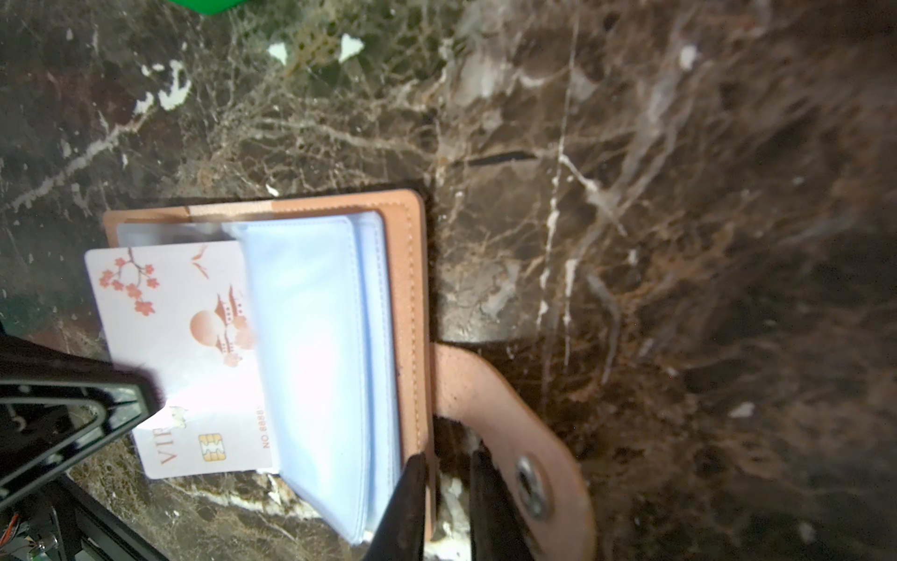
Check the distance from my fingertips to the white blossom-printed credit card seen at (178,349).
a) 10.4 centimetres
b) 5.4 centimetres
a) 10.4 centimetres

Would you say the end effector should go up or down, in its camera view, to point directly at the tan leather-like card holder seen at (402,291)?
a) down
b) up
b) up

My fingers vs the tan leather-like card holder seen at (402,291): how far apart, left to right, in cm?
Left: 1.1 centimetres.

how far do I still have to push forward to be even with the tan leather-like card holder seen at (402,291)
Use cm.
1.8 centimetres.

